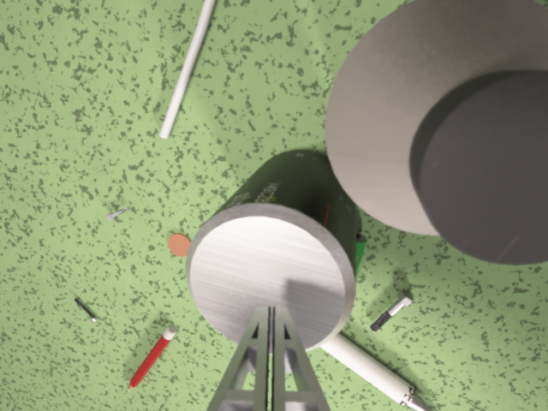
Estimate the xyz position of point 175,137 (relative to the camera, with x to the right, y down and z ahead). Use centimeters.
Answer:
(-7.0, -4.8, 25.3)

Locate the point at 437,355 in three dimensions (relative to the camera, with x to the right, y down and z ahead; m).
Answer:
(0.123, 0.113, 0.269)

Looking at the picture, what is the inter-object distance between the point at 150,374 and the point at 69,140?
0.742 ft

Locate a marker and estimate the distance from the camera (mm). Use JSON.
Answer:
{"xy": [374, 372], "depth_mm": 269}

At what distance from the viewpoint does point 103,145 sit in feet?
0.88

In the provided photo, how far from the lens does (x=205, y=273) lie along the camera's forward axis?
0.500 feet

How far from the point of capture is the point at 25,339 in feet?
1.20

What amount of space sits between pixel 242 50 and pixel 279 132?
55mm

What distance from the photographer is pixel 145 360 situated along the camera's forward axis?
0.33 m

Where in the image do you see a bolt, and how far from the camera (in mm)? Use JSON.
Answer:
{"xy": [392, 310], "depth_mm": 256}

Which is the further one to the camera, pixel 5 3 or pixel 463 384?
pixel 463 384

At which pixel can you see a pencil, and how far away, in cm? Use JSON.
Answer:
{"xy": [152, 356], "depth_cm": 32.3}

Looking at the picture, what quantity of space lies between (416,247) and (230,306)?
5.74 inches

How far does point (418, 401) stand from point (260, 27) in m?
0.29

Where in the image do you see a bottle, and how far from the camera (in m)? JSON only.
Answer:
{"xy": [461, 137], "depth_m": 0.054}

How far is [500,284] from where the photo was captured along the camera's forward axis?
24.0 cm

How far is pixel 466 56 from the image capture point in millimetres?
73

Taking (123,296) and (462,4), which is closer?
(462,4)

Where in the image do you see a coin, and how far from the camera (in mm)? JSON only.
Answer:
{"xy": [179, 244], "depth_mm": 282}

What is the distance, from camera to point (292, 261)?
0.463 ft

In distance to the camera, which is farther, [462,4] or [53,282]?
[53,282]

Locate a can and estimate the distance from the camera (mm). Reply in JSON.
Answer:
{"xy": [279, 251], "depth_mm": 141}

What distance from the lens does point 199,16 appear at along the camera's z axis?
0.22 m
